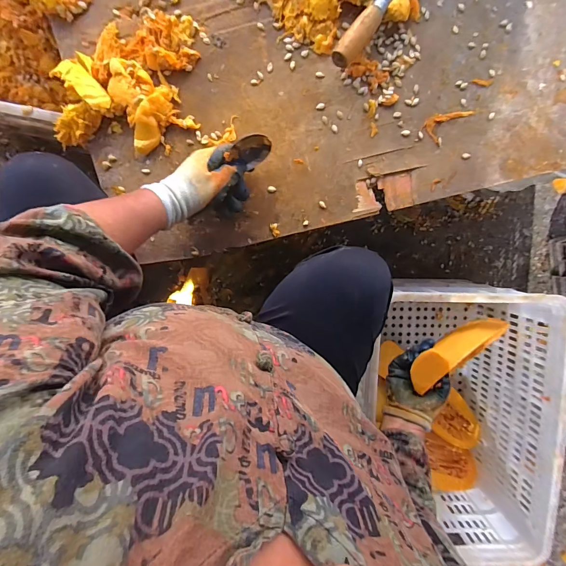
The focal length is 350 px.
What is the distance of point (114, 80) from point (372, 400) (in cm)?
63.3

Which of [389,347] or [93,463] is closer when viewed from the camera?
[93,463]

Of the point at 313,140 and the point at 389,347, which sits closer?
the point at 313,140

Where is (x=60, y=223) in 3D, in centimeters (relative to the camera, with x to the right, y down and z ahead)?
(-20.3, -5.4, 31.6)

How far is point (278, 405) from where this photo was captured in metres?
0.253

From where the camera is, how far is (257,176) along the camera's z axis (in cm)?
52.7

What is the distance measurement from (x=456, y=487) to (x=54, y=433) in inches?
37.83

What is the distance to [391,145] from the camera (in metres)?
0.531

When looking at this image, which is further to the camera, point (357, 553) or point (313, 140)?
point (313, 140)

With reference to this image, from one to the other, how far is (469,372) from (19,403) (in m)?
0.956

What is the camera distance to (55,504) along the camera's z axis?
0.133 m

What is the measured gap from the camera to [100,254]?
13.87 inches

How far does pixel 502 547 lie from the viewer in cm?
67.0

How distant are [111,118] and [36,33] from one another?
9.67 inches

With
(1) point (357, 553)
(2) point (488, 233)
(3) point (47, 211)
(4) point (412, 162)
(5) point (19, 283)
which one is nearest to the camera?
(1) point (357, 553)

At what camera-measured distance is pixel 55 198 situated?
0.419 m

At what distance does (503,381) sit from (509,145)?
0.518 metres

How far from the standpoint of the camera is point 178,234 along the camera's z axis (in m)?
0.539

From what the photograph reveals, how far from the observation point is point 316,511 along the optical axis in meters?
0.204

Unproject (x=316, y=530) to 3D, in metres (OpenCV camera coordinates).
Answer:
(0.018, 0.138, 0.193)

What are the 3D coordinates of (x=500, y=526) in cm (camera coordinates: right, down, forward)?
(45.2, 50.6, 71.9)

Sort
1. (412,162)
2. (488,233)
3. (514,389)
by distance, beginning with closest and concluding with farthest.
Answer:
(412,162), (514,389), (488,233)

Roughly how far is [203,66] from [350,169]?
0.865 feet
